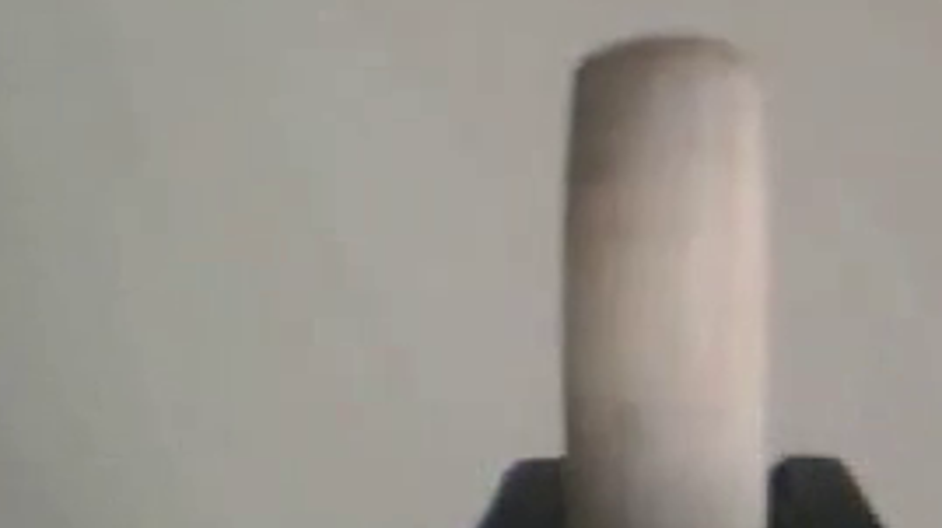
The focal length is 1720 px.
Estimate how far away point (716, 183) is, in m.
0.089
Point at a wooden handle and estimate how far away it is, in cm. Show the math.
Location: (667, 110)
Endpoints: (569, 527), (765, 527)
Apparent span = 765 − 569 = 196 px
True span ≈ 1.0 cm
Distance from the camera = focal length × true span ÷ apparent span = 1720 × 1.0 ÷ 196 = 8.8 cm
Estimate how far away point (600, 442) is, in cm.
9.0
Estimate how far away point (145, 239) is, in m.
0.287
